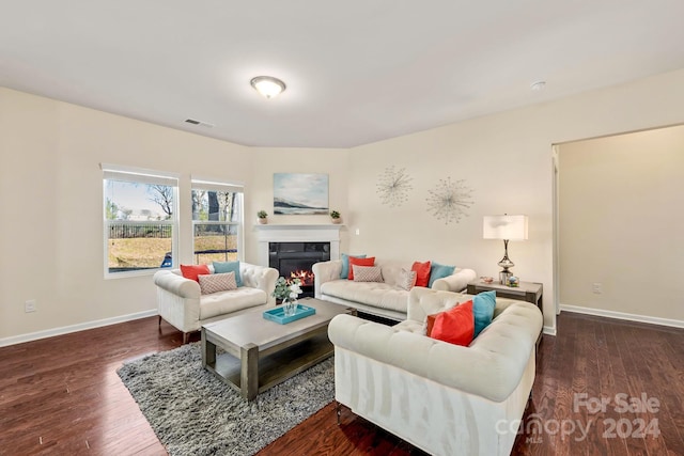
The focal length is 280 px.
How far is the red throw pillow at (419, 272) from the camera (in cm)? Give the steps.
Opposite edges: (421, 261), (421, 287)
Real span ≈ 33.7 cm
Span in the image = 287 - 261 = 26 px
Distance = focal length · real span / span in the image = 280 · 33.7 / 26 = 362.9 cm
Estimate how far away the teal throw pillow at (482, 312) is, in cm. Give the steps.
Opposite edges: (477, 294), (478, 335)
Real span ≈ 27.7 cm
Span in the image = √((478 - 477)² + (335 - 294)²) = 41 px
Distance = focal length · real span / span in the image = 280 · 27.7 / 41 = 189.2 cm
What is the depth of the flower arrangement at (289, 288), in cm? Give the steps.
Opposite edges: (273, 290), (302, 290)
Real span ≈ 27.8 cm
Span in the image = 302 - 273 = 29 px
Distance = focal length · real span / span in the image = 280 · 27.8 / 29 = 268.4 cm
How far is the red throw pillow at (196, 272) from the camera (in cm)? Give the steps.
Opposite edges: (180, 272), (210, 273)
Real span ≈ 38.1 cm
Span in the image = √((210 - 180)² + (273 - 272)²) = 30 px
Distance = focal length · real span / span in the image = 280 · 38.1 / 30 = 355.6 cm
